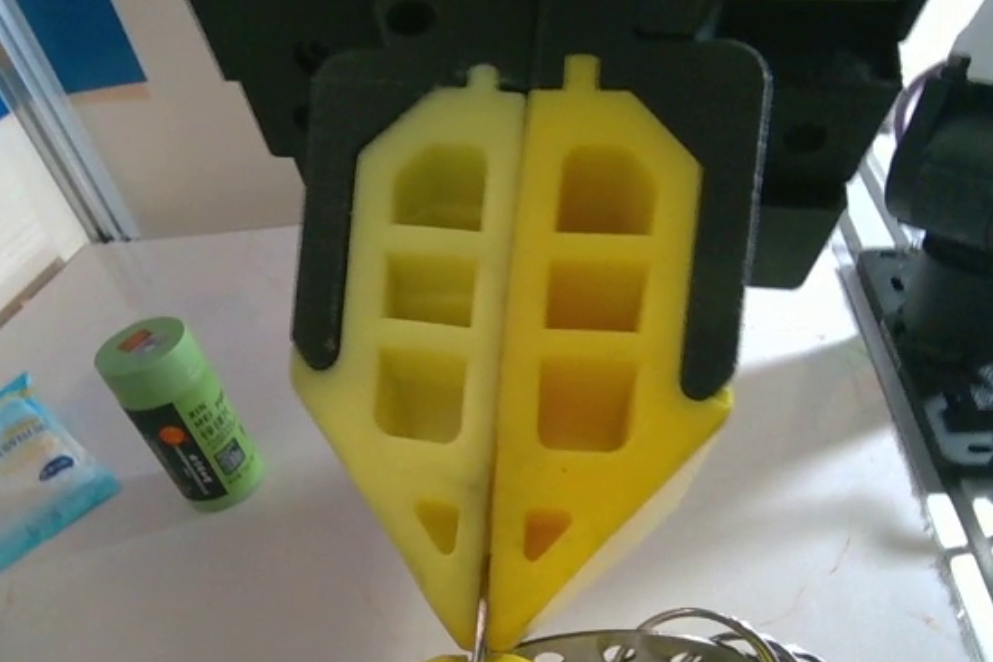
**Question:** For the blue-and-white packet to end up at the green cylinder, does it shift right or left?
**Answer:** Right

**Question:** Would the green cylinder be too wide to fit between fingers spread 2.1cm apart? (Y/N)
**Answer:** Y

